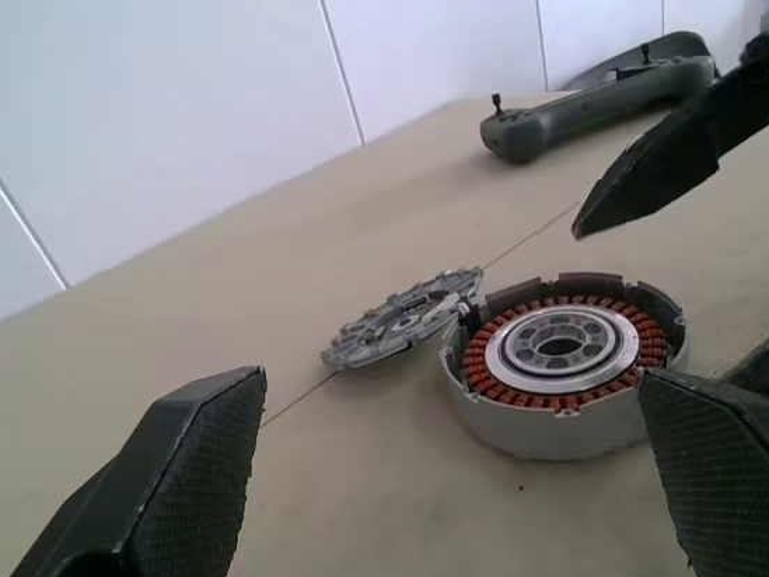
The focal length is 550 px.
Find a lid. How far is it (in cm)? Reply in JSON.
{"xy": [416, 314], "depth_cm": 26.9}
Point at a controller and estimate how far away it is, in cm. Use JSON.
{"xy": [516, 133], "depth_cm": 45.2}
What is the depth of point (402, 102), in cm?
71.7
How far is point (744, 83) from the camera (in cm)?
16.8
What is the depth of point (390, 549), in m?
0.179
